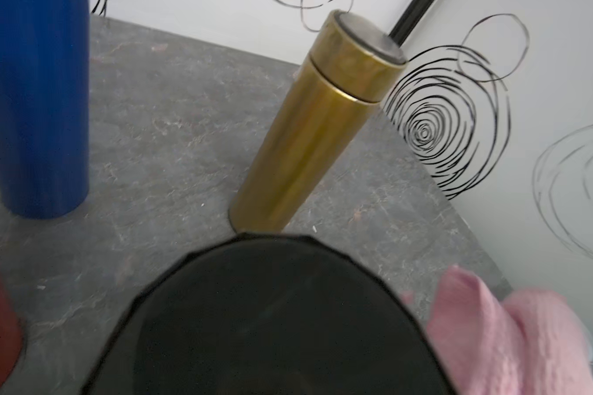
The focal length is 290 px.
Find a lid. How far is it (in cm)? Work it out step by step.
Location: (355, 55)
Opposite edges: (319, 32), (395, 80)
Apparent size = √((395 − 319)² + (80 − 32)²) = 90 px
Real size ≈ 5.8 cm
Depth = focal length × real size ÷ apparent size = 290 × 5.8 ÷ 90 = 18.7 cm
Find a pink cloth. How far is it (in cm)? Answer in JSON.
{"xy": [510, 349], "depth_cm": 10.3}
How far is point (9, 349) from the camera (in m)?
0.173
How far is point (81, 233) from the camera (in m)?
0.257
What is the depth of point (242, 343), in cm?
5.3
